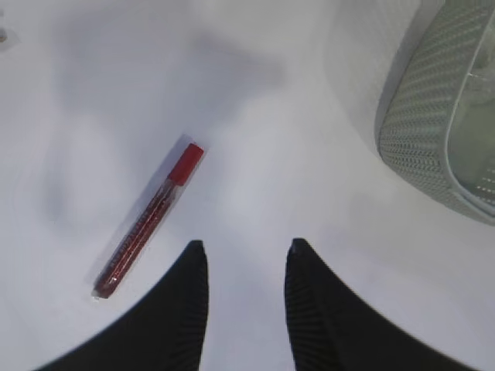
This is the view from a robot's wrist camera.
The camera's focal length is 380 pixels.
From fingertips to the red glitter pen at (x=143, y=228), what's the distance, in inches? It measures 7.0 inches.
